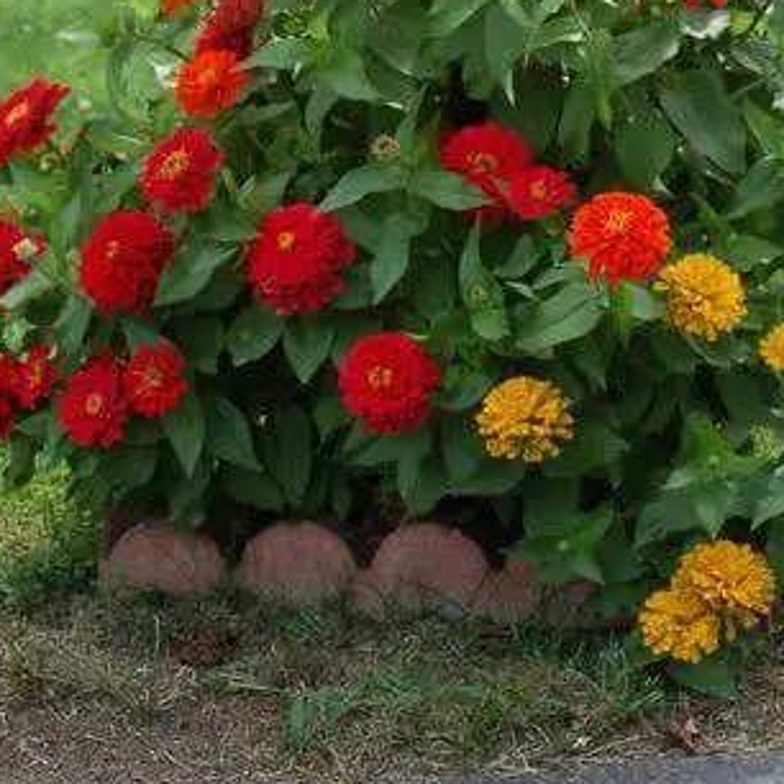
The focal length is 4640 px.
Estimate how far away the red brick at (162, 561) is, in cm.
552.2
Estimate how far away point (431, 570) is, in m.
5.39
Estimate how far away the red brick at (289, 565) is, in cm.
545.7
